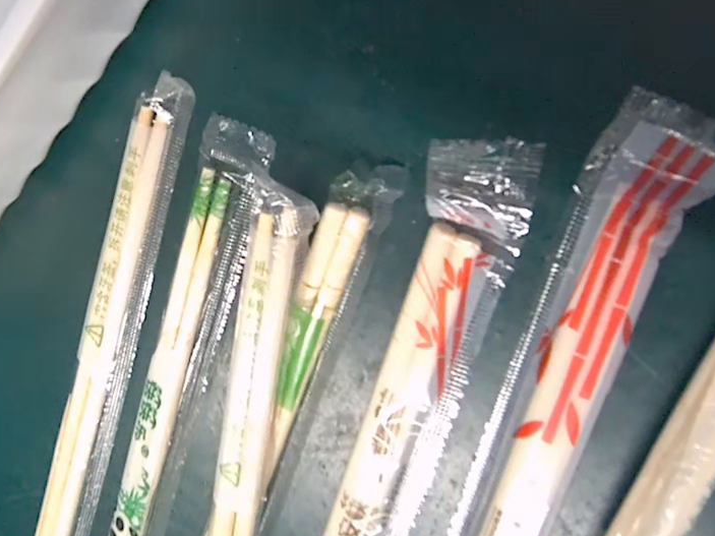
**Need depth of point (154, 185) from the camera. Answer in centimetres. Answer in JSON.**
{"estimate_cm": 18.5}

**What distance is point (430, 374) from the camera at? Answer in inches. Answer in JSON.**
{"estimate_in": 7.0}

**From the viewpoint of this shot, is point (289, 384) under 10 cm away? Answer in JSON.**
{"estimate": false}

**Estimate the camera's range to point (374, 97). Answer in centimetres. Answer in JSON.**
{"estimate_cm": 16.8}

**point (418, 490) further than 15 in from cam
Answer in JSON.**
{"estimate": false}

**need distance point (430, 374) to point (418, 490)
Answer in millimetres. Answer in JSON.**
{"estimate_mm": 29}

